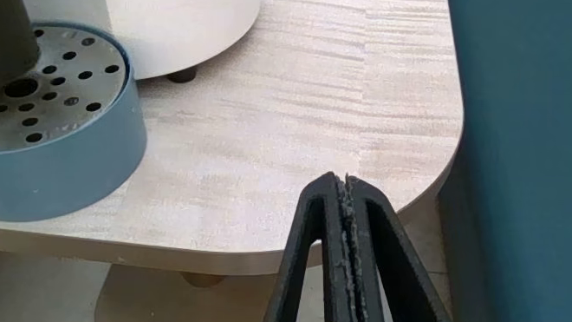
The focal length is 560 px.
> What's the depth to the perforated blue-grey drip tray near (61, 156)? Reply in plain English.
I'd estimate 11.1 inches.
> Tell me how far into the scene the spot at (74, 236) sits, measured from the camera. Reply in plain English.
Somewhere near 11.6 inches.
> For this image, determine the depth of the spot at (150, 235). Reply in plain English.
About 11.7 inches from the camera.
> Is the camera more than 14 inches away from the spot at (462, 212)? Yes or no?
yes
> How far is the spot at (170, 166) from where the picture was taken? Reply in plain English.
Its depth is about 13.2 inches.
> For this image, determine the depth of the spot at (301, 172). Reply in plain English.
I'd say 13.1 inches.
